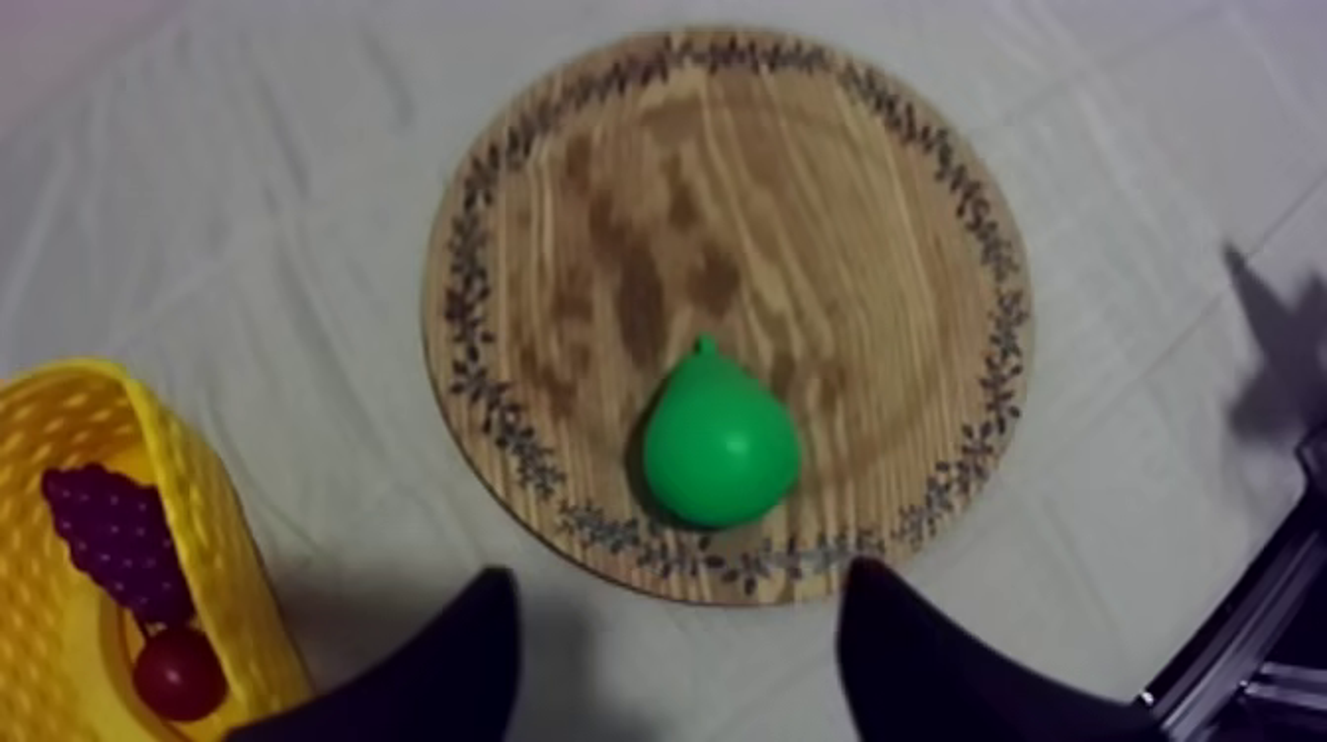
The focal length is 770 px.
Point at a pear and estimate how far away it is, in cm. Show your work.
Position in the image: (717, 445)
Opposite edges: (657, 397), (779, 504)
Size in the image = √((779 - 657)² + (504 - 397)²) = 162 px
Actual size ≈ 7.3 cm
Depth = focal length · actual size / size in the image = 770 · 7.3 / 162 = 34.7 cm
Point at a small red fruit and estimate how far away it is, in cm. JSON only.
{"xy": [178, 673], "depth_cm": 30.8}
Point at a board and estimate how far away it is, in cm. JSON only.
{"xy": [830, 220], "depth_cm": 40.2}
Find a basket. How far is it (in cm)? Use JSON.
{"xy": [200, 533], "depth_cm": 26.2}
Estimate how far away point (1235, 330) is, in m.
0.399
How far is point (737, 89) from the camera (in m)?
0.421
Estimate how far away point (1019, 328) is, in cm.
37.8
